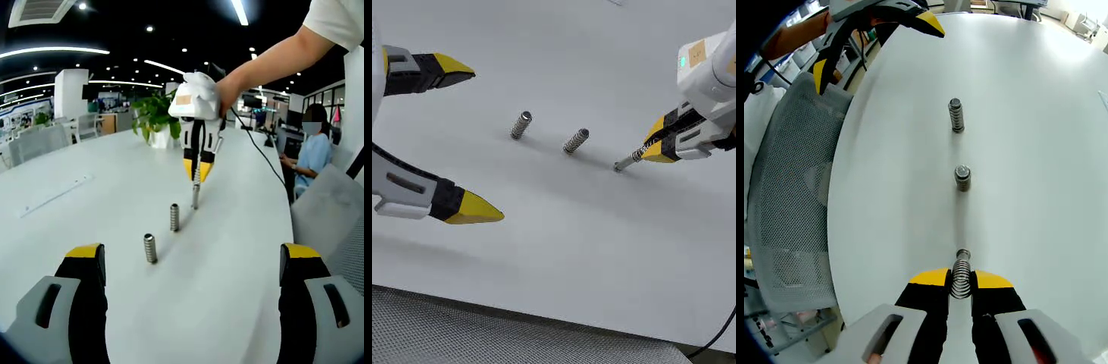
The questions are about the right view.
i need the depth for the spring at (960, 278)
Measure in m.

roughly 0.094 m

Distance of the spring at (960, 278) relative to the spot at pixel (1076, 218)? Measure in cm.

roughly 18.2 cm

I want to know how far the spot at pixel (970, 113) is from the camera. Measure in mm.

roughly 210 mm

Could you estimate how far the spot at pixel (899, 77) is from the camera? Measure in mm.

roughly 267 mm

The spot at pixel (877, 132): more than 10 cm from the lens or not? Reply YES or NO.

YES

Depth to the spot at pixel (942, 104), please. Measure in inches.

roughly 8.8 in

